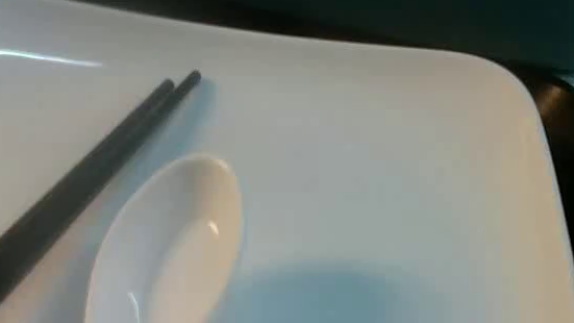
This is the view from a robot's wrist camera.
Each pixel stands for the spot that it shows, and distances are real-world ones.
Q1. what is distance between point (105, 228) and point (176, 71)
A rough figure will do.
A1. 83 mm

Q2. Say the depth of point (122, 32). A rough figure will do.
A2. 359 mm

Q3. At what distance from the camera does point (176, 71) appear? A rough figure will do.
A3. 355 mm

